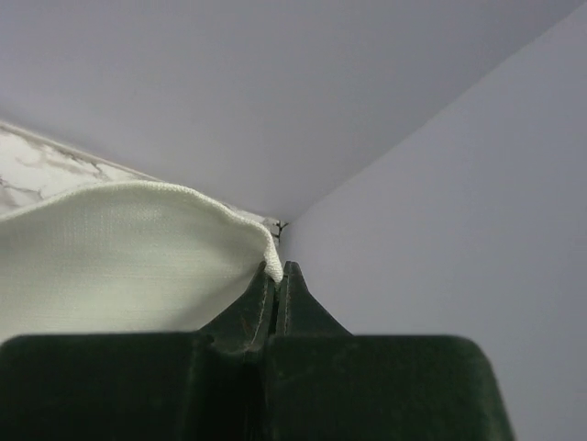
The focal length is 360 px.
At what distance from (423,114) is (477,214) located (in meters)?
0.187

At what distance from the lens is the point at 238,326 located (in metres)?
0.082

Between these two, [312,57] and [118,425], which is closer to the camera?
[118,425]

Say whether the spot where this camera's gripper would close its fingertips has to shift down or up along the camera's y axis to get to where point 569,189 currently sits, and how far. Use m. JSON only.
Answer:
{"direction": "up", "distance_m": 0.052}

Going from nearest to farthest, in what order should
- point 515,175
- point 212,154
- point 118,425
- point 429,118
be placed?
point 118,425 → point 515,175 → point 429,118 → point 212,154

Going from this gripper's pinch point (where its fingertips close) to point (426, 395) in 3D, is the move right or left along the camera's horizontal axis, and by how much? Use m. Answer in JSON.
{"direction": "right", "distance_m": 0.017}

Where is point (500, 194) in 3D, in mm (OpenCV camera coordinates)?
(239, -33, 419)

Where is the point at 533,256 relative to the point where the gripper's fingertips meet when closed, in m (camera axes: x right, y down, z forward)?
(0.250, 0.016, 0.218)

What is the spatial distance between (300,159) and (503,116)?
12.46 inches

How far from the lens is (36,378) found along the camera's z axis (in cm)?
3.2

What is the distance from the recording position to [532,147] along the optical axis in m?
0.403

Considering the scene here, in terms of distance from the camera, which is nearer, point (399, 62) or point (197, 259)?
point (197, 259)

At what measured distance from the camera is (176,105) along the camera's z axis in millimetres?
533

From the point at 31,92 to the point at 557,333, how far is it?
0.712 metres

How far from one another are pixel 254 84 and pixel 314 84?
3.26 inches

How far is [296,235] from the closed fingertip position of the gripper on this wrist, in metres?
0.623

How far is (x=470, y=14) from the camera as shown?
412 mm

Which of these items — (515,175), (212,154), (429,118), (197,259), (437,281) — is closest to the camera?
(197,259)

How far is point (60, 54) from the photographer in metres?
0.462

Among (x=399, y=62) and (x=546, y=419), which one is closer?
(x=546, y=419)

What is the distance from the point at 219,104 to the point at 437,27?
0.306m

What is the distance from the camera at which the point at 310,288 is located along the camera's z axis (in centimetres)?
67.0

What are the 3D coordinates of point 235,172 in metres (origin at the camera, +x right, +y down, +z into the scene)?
(-0.113, -0.093, 0.668)

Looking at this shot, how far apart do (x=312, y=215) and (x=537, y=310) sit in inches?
17.93

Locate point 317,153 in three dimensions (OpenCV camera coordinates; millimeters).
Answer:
(38, -118, 622)

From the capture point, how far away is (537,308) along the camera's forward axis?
1.146 ft

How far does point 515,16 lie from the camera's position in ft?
1.358
